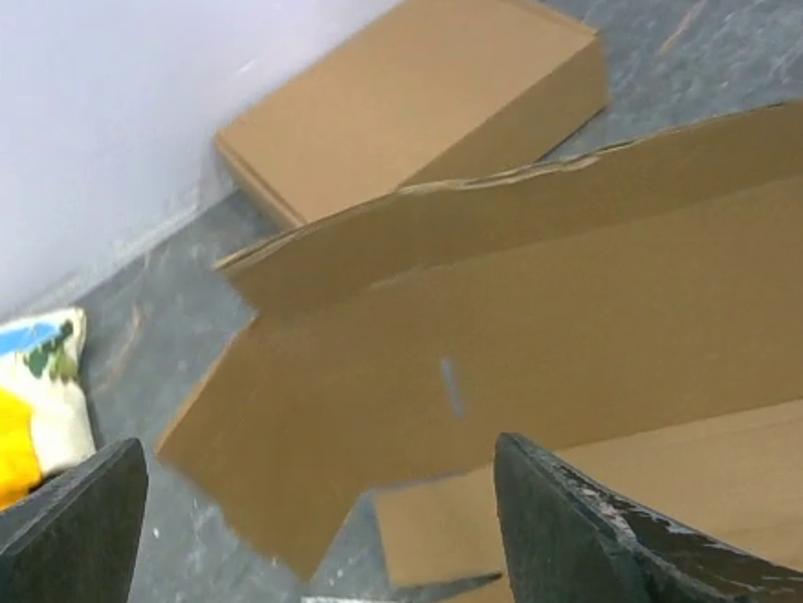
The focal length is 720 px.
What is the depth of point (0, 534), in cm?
9.5
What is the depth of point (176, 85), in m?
0.581
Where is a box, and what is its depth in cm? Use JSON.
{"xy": [470, 79], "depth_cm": 53.5}
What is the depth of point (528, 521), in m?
0.122
